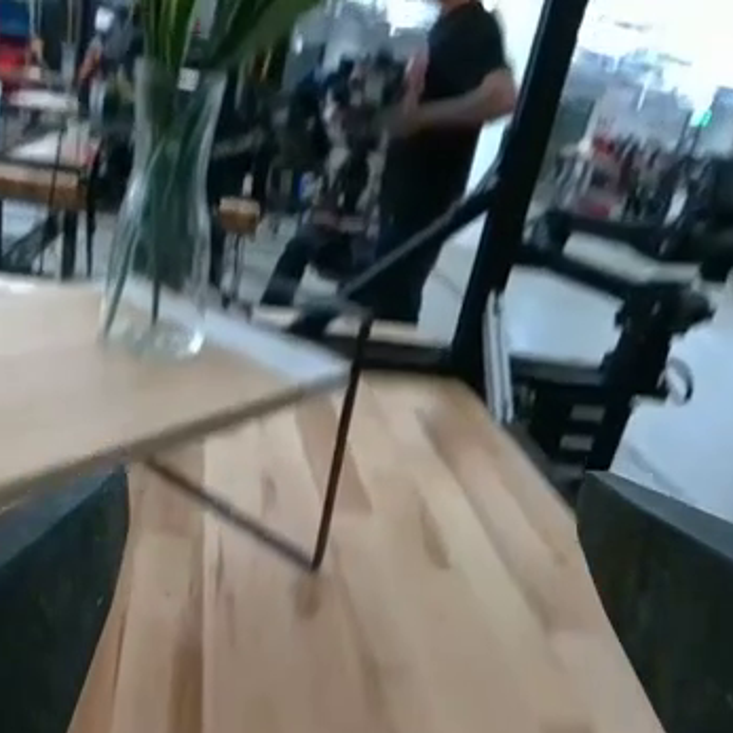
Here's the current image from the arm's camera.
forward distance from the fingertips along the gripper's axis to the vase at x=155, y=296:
27.4cm.
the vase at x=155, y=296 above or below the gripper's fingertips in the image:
Above.
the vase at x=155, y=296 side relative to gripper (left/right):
Left.
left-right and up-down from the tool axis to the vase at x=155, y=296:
Left 9.2cm, then down 2.7cm.
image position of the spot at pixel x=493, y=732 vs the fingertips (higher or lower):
Lower.
